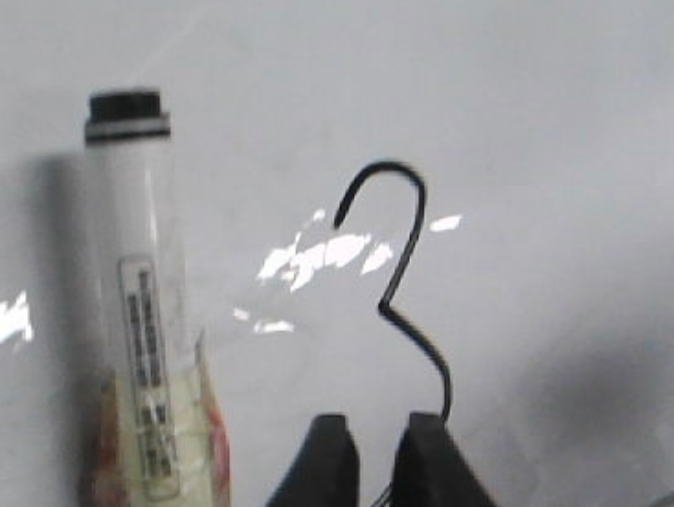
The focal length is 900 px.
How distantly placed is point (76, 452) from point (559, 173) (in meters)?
0.16

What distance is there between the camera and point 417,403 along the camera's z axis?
242 mm

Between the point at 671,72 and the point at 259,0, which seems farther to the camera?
the point at 671,72

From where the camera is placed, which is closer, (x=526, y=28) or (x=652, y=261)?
(x=526, y=28)

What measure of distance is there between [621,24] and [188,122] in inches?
6.34

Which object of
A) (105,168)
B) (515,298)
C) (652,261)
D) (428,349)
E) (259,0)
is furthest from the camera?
(652,261)

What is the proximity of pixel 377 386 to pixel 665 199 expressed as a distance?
0.454 ft

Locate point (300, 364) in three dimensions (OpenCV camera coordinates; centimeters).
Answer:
(-0.9, 2.7, 21.9)

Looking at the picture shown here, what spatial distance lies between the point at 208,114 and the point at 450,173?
0.07 metres

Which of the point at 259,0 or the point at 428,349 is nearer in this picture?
the point at 259,0

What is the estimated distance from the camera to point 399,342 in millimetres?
238

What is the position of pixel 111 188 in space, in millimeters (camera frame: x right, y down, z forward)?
(-40, -12, 163)

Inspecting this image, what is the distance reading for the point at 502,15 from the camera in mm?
256

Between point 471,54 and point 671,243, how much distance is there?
114mm

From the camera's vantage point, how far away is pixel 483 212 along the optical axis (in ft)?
0.84

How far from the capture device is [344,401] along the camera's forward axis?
22.7cm

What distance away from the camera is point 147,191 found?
165 millimetres

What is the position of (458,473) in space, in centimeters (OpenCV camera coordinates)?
(1.3, 2.3, 9.6)

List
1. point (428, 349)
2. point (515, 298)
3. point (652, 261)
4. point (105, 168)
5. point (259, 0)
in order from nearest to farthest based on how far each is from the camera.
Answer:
point (105, 168) → point (259, 0) → point (428, 349) → point (515, 298) → point (652, 261)

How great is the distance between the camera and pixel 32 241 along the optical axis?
0.588ft

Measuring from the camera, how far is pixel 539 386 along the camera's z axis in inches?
10.70

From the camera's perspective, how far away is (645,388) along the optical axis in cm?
30.6

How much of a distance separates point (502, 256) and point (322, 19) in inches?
3.46
